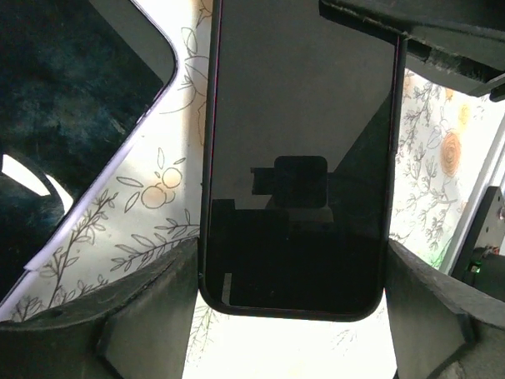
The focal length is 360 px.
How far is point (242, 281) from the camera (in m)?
0.139
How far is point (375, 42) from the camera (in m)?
0.135
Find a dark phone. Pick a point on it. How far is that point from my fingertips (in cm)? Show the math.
Where the fingertips would meet: pixel (293, 248), depth ≈ 14.9 cm
Dark phone: pixel (302, 118), depth ≈ 13.6 cm
Ahead = object depth - fingertip depth = 13.6 - 14.9 = -1.3 cm
Right of the fingertips ≈ 0.4 cm
Down from the fingertips ≈ -5.1 cm
Total distance = √(ahead² + right² + down²) = √((-1.3)² + 0.4² + (-5.1)²) = 5.3 cm
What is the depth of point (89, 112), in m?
0.111
